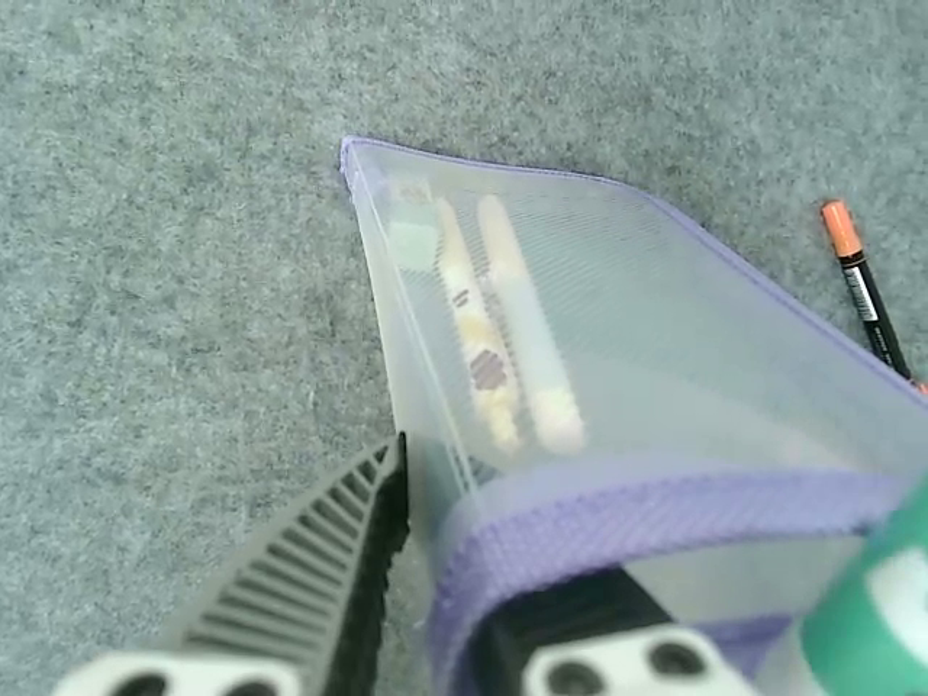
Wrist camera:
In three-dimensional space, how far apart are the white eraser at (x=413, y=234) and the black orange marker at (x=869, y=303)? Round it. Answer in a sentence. They're about 23 cm apart.
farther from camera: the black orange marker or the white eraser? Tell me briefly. Farther: the black orange marker
